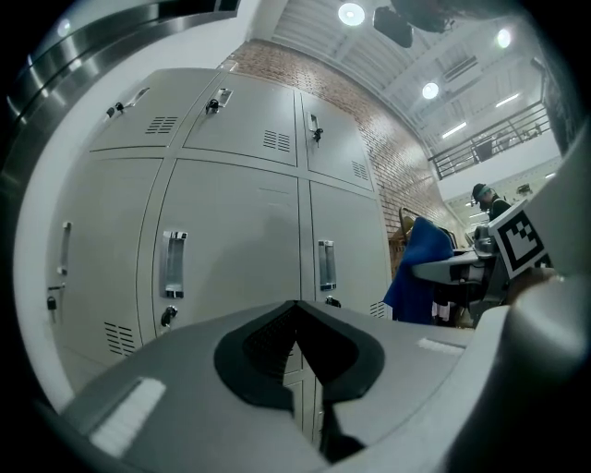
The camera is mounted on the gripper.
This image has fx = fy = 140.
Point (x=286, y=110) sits 357mm from the camera.
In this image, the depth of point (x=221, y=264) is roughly 215mm.
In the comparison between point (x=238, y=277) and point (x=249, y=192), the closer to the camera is point (x=238, y=277).
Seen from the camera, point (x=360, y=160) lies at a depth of 449mm.
